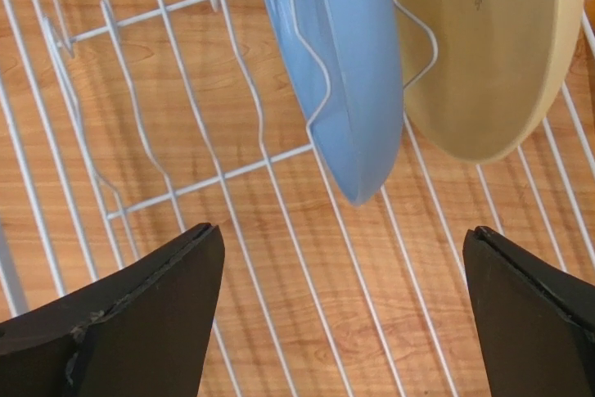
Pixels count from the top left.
Quick one: is the gripper right or left of the cream-tan plate near x=489, y=19 in the frame?
=> left
Consider the blue plate near x=335, y=31. Is the cream-tan plate near x=489, y=19 to its right or its left in the image?
=> right
To be at the blue plate near x=335, y=31, must the cream-tan plate near x=489, y=19 go farther from the camera or closer to it?
=> closer
